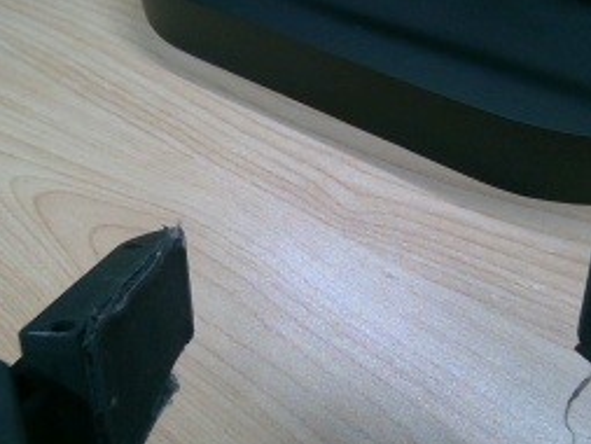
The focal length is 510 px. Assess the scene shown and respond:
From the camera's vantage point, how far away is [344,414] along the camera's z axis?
130 millimetres

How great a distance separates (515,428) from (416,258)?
5.7 cm

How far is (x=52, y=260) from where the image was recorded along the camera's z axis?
172 mm

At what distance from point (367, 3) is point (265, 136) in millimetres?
109

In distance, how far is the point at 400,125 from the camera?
0.606 feet

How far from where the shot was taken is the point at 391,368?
0.137 m

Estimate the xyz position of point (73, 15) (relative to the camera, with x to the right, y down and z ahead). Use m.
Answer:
(-0.113, -0.106, 0.275)

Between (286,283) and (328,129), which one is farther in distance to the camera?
(328,129)

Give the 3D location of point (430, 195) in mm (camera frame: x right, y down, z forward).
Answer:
(48, -9, 175)

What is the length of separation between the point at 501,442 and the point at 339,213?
86 mm

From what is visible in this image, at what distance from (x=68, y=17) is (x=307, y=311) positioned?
0.705ft

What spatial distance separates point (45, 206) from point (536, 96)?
0.194 m

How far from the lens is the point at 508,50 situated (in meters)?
0.225

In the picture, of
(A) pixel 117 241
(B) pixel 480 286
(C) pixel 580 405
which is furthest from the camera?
(A) pixel 117 241

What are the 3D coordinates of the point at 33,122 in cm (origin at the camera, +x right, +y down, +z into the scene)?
(-10.6, -4.0, 21.9)

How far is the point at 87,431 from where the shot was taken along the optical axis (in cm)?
6.8

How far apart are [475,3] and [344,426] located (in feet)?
0.721

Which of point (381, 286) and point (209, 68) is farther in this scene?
point (209, 68)

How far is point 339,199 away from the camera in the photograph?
178mm

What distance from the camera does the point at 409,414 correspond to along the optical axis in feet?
0.420

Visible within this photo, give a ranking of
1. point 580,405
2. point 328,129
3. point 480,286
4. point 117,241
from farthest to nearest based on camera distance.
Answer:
point 328,129
point 117,241
point 480,286
point 580,405

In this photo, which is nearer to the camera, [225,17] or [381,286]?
[381,286]

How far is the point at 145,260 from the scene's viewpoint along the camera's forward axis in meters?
0.084
